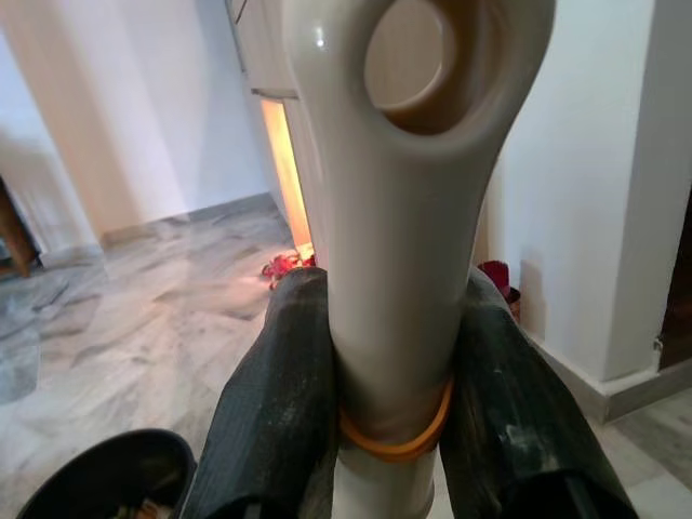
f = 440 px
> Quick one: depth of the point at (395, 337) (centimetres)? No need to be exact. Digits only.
6
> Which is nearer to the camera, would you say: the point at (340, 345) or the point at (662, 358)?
point at (340, 345)
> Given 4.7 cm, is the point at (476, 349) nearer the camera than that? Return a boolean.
false
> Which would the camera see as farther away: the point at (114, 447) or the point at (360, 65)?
point at (114, 447)
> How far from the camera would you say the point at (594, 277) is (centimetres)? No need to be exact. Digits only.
92
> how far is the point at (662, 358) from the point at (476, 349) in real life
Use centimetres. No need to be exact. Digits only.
115
